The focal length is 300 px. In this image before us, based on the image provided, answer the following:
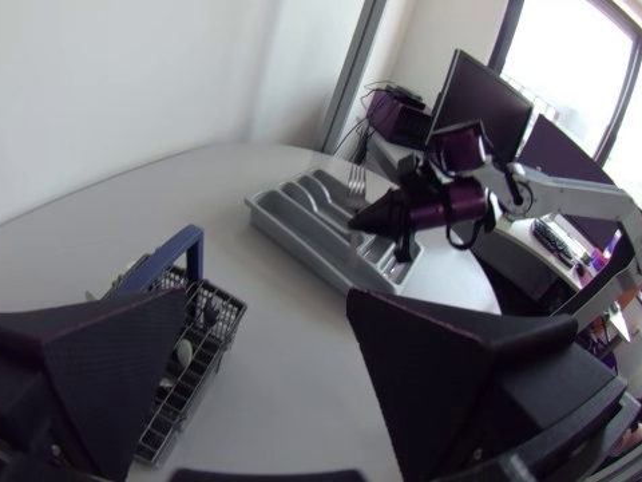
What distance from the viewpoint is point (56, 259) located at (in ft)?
1.24

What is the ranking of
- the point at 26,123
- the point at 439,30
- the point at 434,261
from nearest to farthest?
the point at 26,123
the point at 434,261
the point at 439,30

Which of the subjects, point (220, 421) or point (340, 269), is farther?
point (340, 269)

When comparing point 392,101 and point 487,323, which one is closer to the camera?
point 487,323

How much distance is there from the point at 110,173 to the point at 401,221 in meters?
0.65

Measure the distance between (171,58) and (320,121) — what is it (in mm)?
949

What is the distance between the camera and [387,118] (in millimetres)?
1332

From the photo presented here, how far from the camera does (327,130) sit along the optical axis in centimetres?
99.8

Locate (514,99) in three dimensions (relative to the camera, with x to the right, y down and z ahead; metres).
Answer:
(1.002, -0.656, 1.170)

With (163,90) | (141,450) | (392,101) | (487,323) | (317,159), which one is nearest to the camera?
(487,323)

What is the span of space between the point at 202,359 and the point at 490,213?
377 millimetres

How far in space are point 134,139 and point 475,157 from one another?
700 mm

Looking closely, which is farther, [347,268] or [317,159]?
[317,159]

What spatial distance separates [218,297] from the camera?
1.122ft

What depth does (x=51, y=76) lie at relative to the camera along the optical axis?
0.32 m

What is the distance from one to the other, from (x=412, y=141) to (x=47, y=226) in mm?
1472

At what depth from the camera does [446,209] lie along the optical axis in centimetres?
35.8

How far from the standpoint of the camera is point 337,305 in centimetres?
55.2

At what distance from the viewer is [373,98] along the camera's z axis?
4.631 feet

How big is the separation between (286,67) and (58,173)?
0.81 m

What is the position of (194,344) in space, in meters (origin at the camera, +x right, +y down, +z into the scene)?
(-0.126, 0.110, 0.282)

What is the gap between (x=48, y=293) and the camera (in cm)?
33.2

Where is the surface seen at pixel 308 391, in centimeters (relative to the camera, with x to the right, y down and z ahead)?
(-1.1, 22.1, 40.9)
